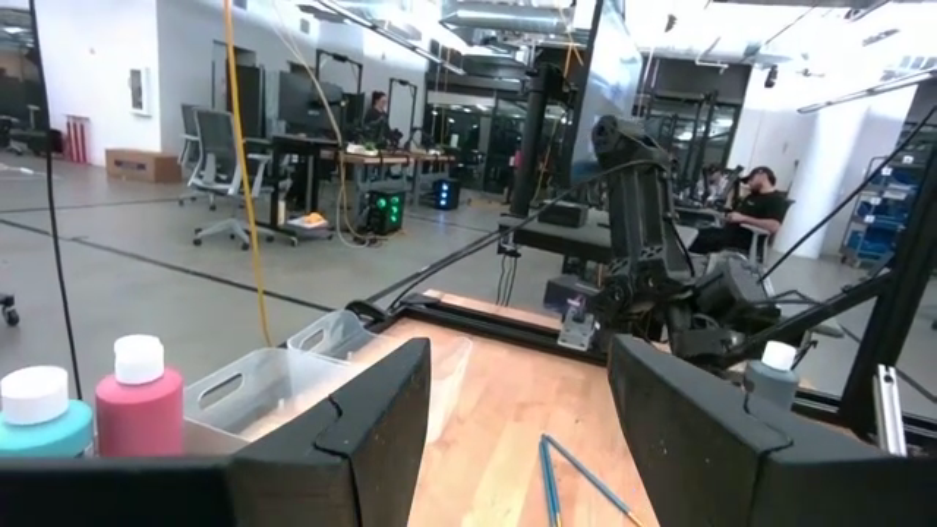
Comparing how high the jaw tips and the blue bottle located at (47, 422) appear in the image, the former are higher.
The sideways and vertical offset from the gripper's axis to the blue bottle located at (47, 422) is 0.250 m to the left and 0.117 m down.
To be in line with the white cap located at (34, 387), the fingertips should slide 0.254 m to the left.
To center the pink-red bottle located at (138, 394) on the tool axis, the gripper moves 0.231 m to the left and 0.128 m down.
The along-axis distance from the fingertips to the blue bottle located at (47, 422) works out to 0.122 m.
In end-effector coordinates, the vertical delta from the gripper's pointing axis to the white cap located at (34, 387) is 0.096 m down.
